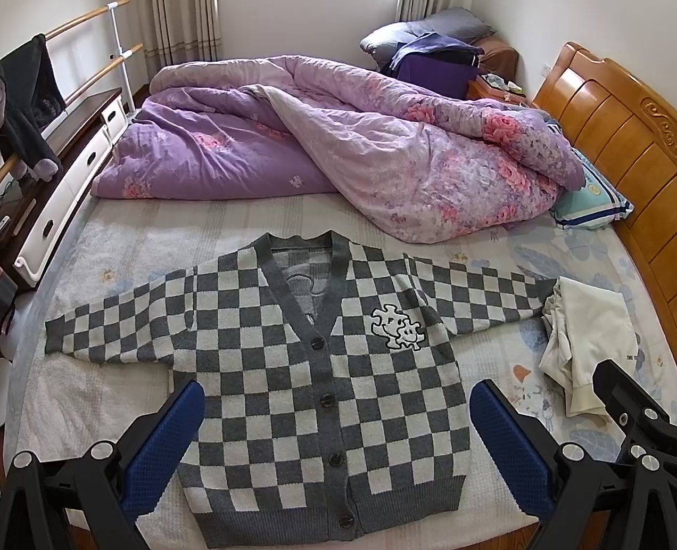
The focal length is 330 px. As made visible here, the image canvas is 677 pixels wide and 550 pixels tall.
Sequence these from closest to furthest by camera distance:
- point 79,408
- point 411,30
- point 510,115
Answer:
point 79,408, point 510,115, point 411,30

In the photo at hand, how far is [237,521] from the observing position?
42.4 centimetres

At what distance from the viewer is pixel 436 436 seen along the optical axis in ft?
1.796

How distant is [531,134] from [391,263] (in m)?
0.591

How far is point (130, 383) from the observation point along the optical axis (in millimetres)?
560

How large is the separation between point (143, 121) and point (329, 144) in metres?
0.732

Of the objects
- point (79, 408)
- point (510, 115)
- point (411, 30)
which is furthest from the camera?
point (411, 30)

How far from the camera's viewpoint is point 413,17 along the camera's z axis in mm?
2155

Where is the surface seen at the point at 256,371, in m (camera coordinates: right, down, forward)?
(-0.159, 0.187, 0.603)

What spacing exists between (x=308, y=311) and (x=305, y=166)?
424 millimetres

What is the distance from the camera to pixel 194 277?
70.4 cm

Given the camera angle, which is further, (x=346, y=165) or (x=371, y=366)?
(x=346, y=165)

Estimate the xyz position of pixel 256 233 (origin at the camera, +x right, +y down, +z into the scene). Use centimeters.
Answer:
(-21.1, -10.8, 82.4)

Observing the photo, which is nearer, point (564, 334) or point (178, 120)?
point (564, 334)

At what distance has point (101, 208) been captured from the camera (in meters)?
0.829

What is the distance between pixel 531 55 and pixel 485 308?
6.462 feet

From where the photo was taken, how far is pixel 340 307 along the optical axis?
27.71 inches

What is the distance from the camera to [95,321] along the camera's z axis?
617mm

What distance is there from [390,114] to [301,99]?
390mm

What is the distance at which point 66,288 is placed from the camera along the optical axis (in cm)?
65.6

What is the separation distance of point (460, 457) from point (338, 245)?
540mm

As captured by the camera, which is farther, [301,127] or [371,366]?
[301,127]

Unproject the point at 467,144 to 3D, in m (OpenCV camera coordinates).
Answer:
(0.388, -0.399, 0.887)
